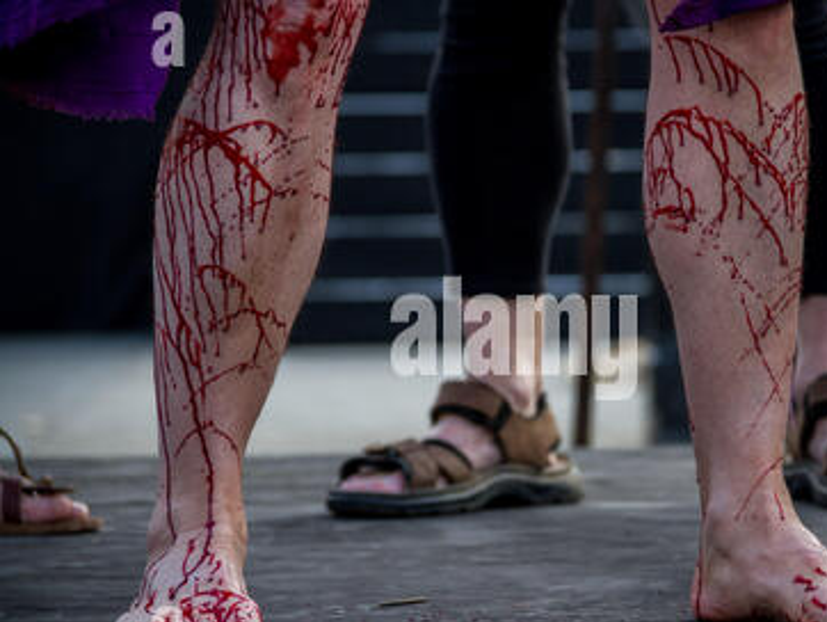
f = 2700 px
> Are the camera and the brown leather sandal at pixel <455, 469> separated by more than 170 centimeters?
yes
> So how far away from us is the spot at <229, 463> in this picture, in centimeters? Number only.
216.9
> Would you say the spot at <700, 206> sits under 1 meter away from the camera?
no
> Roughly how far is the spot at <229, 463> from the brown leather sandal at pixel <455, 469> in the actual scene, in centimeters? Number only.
72.9
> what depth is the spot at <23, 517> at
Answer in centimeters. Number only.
269.1
